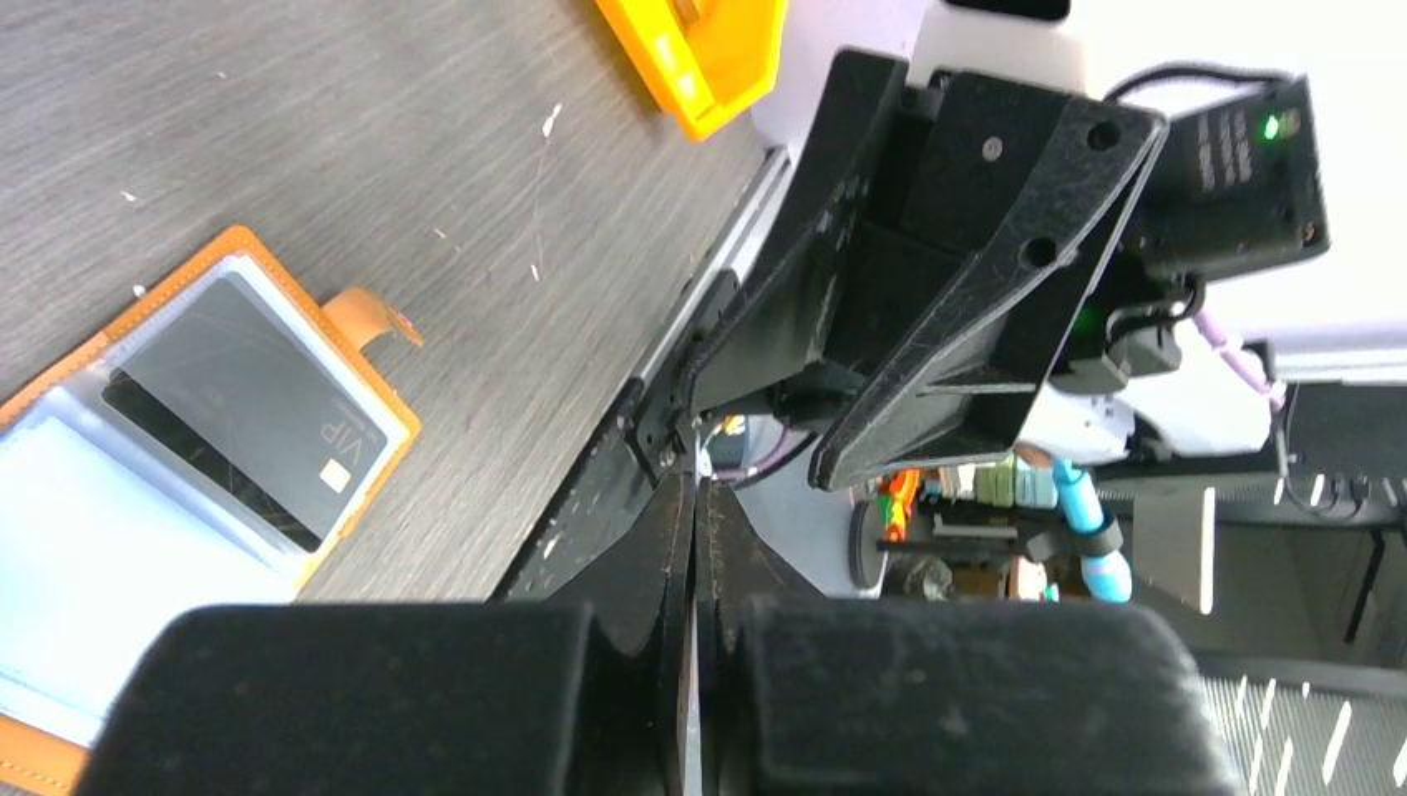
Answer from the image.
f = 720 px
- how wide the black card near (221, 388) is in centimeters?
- Approx. 5.5 cm
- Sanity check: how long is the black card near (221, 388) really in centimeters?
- Approx. 8.4 cm
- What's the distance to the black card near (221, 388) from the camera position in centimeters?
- Approx. 23.1 cm
